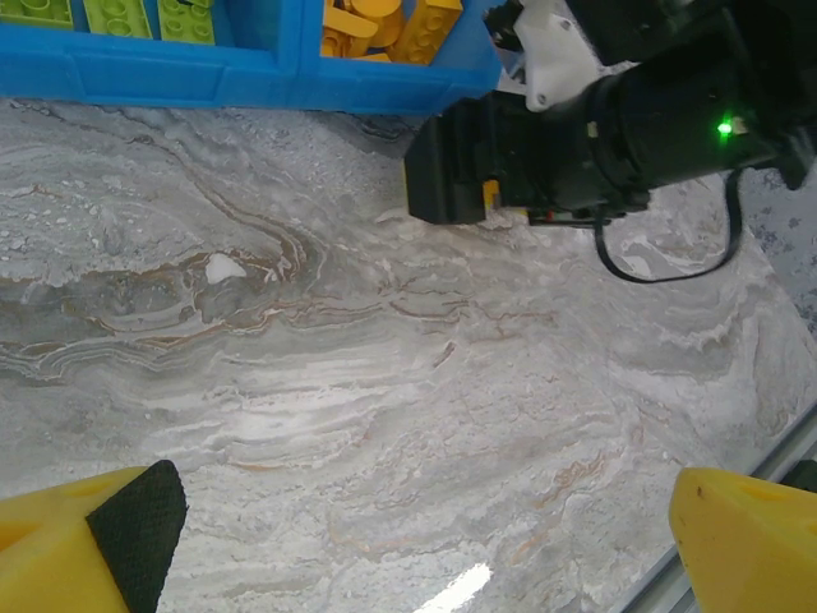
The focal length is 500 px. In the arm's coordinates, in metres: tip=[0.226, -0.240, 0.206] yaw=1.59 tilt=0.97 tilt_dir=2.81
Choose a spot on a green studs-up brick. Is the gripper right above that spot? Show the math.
Green studs-up brick: at (120, 19)
Going straight down, the gripper lands at: (249, 521)
Error right in the picture ≈ -0.119 m
Error up in the picture ≈ 0.274 m
Picture right, in the arm's axes = (cos(yaw), sin(yaw)) = (cos(1.59), sin(1.59)) = (-0.019, 1.000)
Picture up, in the arm's axes = (-sin(yaw), cos(yaw)) = (-1.000, -0.019)
Move = error right × picture right + error up × picture up = -0.119 × (-0.019, 1.000) + 0.274 × (-1.000, -0.019) = (-0.272, -0.124) m
New position = tip + move = (0.226, -0.240) + (-0.272, -0.124) = (-0.046, -0.364) m
Length of the move = √((-0.272)² + (-0.124)²) = 0.299 m
Lined up (within 0.02 m)? 0.299 ≥ 0.02, so no
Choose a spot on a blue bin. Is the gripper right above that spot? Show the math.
Blue bin: at (264, 63)
Going straight down, the gripper lands at: (249, 521)
Error right in the picture ≈ -0.035 m (as if seen from straight overhead; perspective puts the point's pixel right of the landing spot)
Error up in the picture ≈ 0.237 m
Picture right, in the arm's axes = (cos(yaw), sin(yaw)) = (cos(1.59), sin(1.59)) = (-0.019, 1.000)
Picture up, in the arm's axes = (-sin(yaw), cos(yaw)) = (-1.000, -0.019)
Move = error right × picture right + error up × picture up = -0.035 × (-0.019, 1.000) + 0.237 × (-1.000, -0.019) = (-0.236, -0.040) m
New position = tip + move = (0.226, -0.240) + (-0.236, -0.040) = (-0.010, -0.280) m
Length of the move = √((-0.236)² + (-0.040)²) = 0.239 m
Lined up (within 0.02 m)? 0.239 ≥ 0.02, so no
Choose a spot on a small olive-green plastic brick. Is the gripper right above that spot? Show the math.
Small olive-green plastic brick: at (185, 24)
Going straight down, the gripper lands at: (249, 521)
Error right in the picture ≈ -0.084 m
Error up in the picture ≈ 0.289 m
Picture right, in the arm's axes = (cos(yaw), sin(yaw)) = (cos(1.59), sin(1.59)) = (-0.019, 1.000)
Picture up, in the arm's axes = (-sin(yaw), cos(yaw)) = (-1.000, -0.019)
Move = error right × picture right + error up × picture up = -0.084 × (-0.019, 1.000) + 0.289 × (-1.000, -0.019) = (-0.287, -0.089) m
New position = tip + move = (0.226, -0.240) + (-0.287, -0.089) = (-0.061, -0.329) m
Length of the move = √((-0.287)² + (-0.089)²) = 0.300 m
Lined up (within 0.02 m)? 0.300 ≥ 0.02, so no
